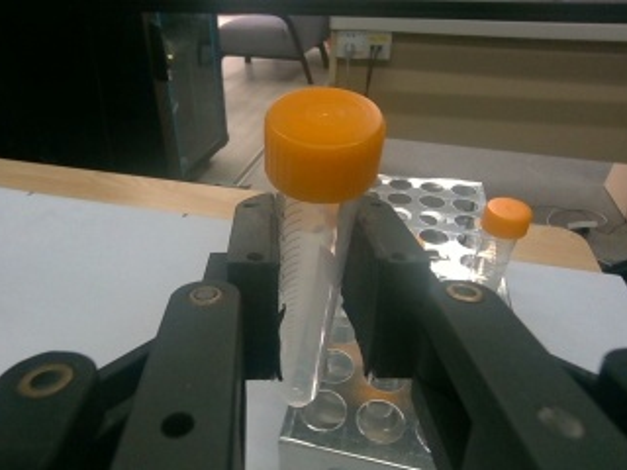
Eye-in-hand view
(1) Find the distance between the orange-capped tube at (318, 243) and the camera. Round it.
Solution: ~3 inches
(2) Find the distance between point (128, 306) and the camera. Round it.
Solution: ~13 inches
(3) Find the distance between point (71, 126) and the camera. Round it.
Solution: ~53 inches
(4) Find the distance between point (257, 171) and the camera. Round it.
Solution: ~79 inches
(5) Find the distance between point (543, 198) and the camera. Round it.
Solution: ~74 inches
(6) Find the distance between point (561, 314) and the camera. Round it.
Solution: ~13 inches
